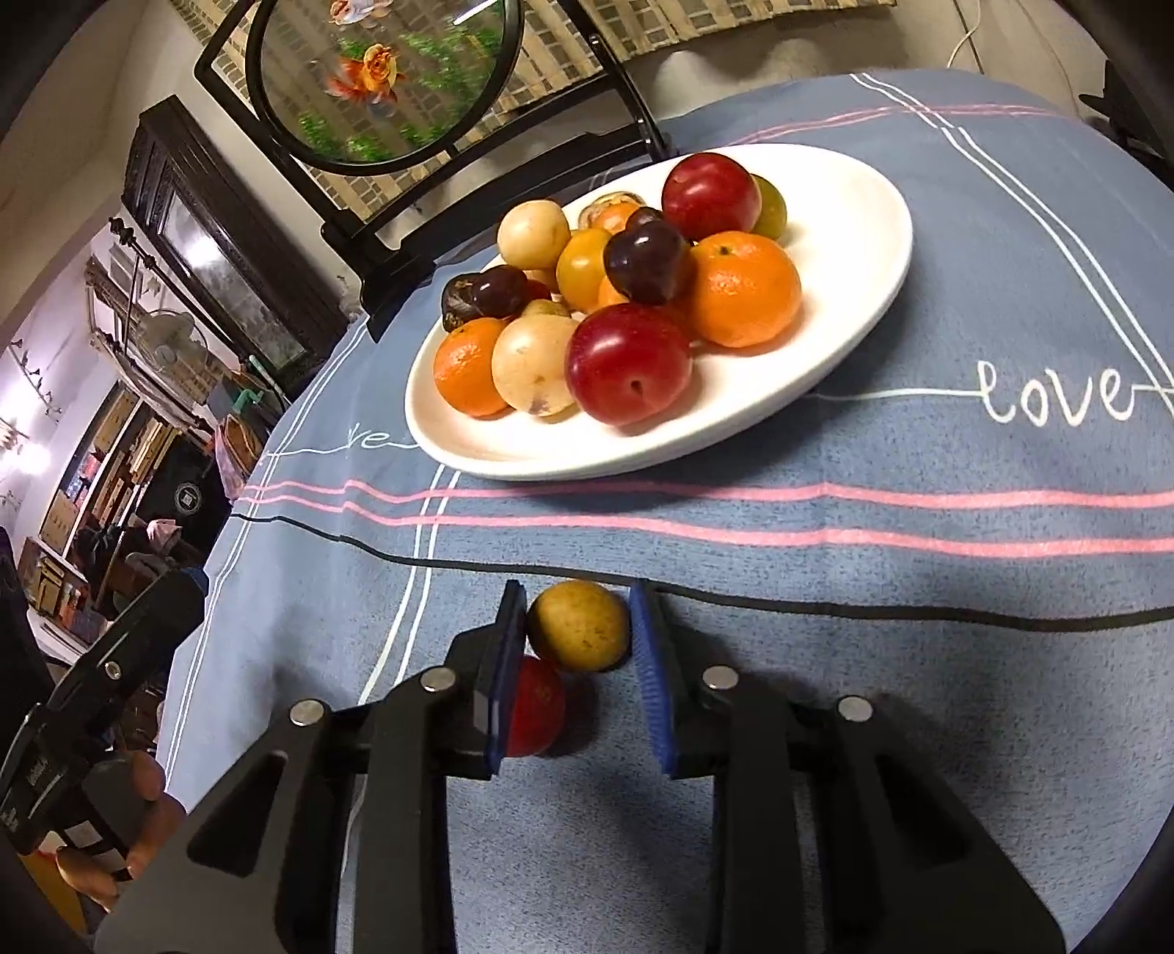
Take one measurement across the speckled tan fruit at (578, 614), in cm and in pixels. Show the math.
Real size: about 2.5 cm
Edges: (578, 580), (578, 671)
Size in the image = 671 - 580 = 91 px
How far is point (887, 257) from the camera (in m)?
0.108
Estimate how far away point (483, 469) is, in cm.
14.0
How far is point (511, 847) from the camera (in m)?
0.099
